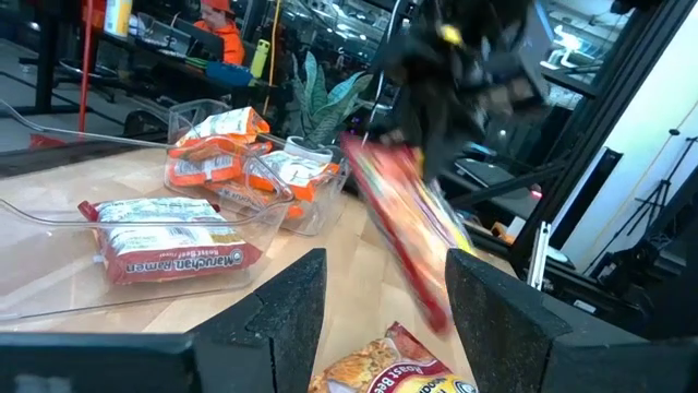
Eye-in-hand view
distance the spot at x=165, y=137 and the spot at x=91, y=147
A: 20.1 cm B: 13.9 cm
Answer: B: 13.9 cm
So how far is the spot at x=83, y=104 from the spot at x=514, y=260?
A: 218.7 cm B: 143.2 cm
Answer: A: 218.7 cm
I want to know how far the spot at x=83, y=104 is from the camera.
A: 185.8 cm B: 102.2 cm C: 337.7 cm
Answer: A: 185.8 cm
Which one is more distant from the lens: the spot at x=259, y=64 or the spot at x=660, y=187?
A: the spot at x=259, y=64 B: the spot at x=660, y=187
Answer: B: the spot at x=660, y=187
